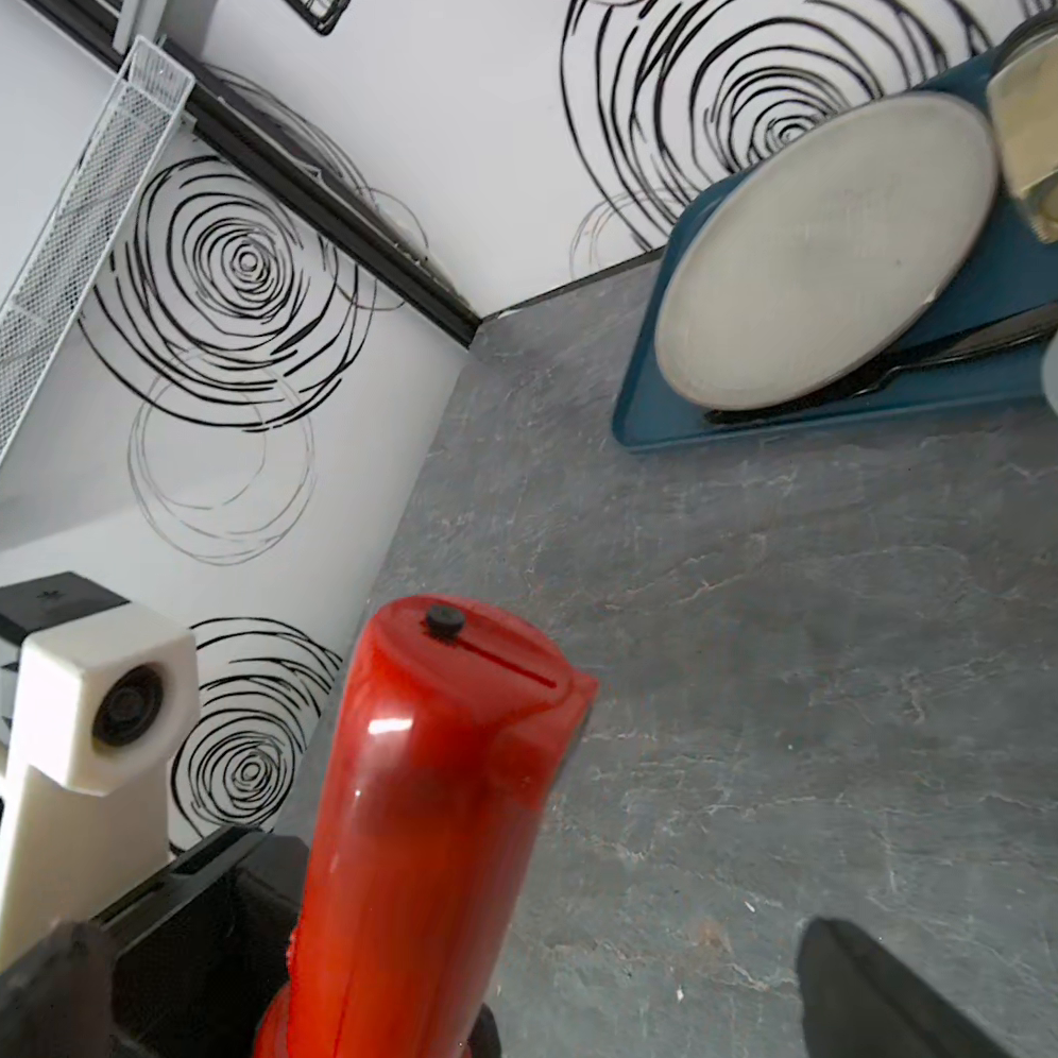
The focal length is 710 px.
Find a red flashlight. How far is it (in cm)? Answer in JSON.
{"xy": [468, 702], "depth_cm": 9.9}
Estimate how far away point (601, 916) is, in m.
0.389
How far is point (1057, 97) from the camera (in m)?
0.325
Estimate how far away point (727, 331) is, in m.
0.470
